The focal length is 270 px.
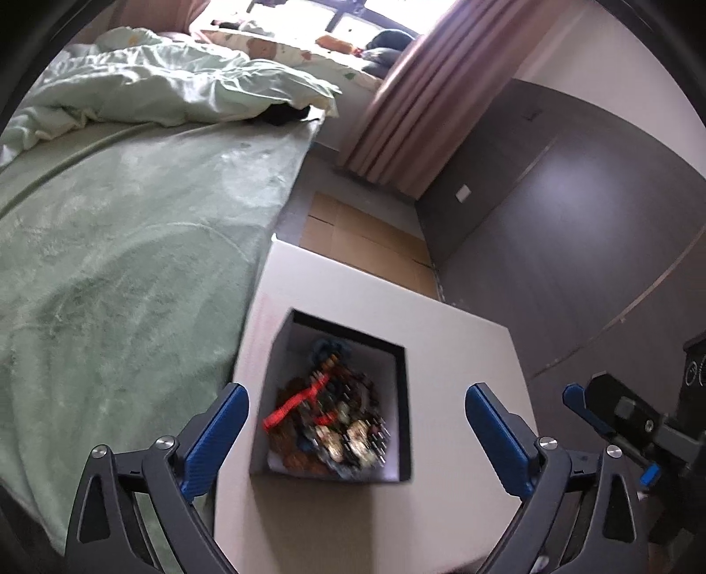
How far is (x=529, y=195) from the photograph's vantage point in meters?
0.855

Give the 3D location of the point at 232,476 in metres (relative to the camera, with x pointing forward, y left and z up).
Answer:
(0.151, 0.087, -0.120)

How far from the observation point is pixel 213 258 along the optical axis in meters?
0.252

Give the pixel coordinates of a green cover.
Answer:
(110,274)

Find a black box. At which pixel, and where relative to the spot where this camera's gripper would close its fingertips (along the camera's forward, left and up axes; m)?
[399,442], offset (0.053, -0.034, -0.066)

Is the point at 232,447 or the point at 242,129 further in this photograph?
the point at 242,129

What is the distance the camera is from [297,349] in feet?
0.705

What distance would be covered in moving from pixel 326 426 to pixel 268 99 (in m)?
0.648

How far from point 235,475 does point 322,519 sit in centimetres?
7.3

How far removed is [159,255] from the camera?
215 millimetres

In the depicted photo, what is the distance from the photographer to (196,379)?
0.180 m

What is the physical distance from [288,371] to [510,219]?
1.078 m

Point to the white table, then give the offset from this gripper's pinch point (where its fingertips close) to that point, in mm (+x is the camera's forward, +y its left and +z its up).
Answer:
(459,336), offset (246, -154, -8)

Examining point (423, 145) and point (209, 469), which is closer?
point (209, 469)

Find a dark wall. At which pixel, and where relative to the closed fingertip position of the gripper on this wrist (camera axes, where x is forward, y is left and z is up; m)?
(574, 221), offset (0.517, -0.726, 0.317)

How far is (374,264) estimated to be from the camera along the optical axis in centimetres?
115.0

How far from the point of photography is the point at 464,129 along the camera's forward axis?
1272mm

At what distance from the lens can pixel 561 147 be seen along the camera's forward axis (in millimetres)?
708

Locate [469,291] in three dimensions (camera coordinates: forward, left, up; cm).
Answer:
(106.8, -47.9, 6.4)

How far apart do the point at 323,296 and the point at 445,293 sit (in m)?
1.026

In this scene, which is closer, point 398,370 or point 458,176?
point 398,370
